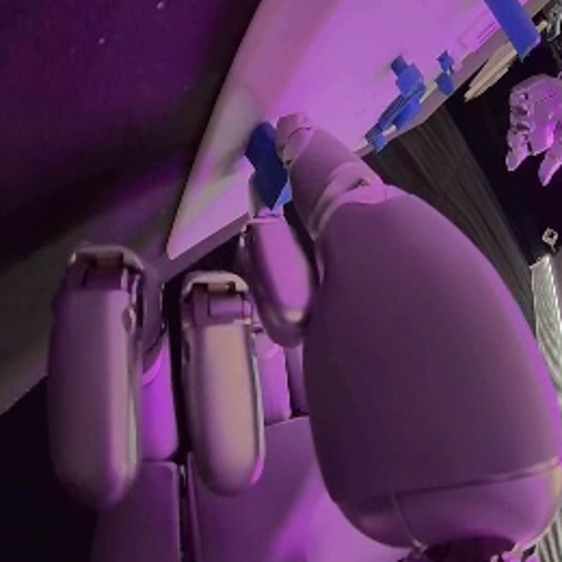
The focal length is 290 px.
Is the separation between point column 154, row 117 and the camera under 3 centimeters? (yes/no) no
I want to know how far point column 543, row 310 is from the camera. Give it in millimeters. 1782 millimeters
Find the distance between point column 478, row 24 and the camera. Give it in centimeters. 16.8 centimeters
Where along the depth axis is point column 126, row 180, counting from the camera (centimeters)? 9.7 centimeters
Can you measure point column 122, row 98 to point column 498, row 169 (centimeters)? 304.5 centimeters
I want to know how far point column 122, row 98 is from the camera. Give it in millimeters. 67 millimeters
